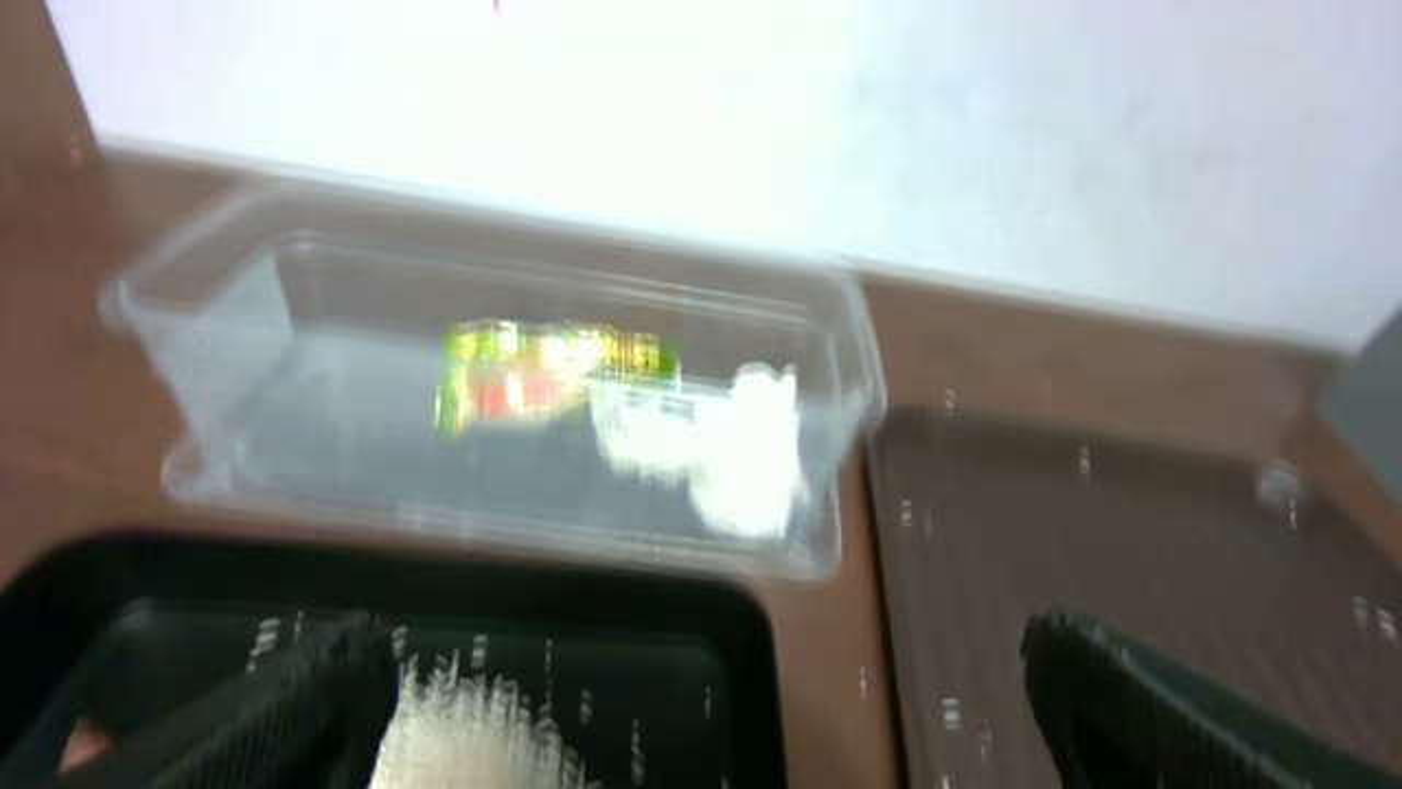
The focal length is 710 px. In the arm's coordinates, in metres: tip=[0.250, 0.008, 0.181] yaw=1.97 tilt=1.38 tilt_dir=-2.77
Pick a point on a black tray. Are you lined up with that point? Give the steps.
Black tray: at (139, 612)
Where the gripper would land, going straight down: below the image
Offset right in the image: about -0.200 m
Offset up in the image: about 0.118 m
Image right, in the arm's axes = (cos(yaw), sin(yaw)) = (cos(1.97), sin(1.97)) = (-0.389, 0.921)
Image up, in the arm's axes = (-sin(yaw), cos(yaw)) = (-0.921, -0.389)
Move = offset right * image right + offset up * image up = -0.200 * (-0.389, 0.921) + 0.118 * (-0.921, -0.389) = (-0.031, -0.230) m
Target = tip + move = (0.250, 0.008) + (-0.031, -0.230) = (0.219, -0.222) m
Length of the move = sqrt((-0.031)^2 + (-0.230)^2) = 0.232 m
Lined up (within 0.02 m)? 0.232 >= 0.02, so no
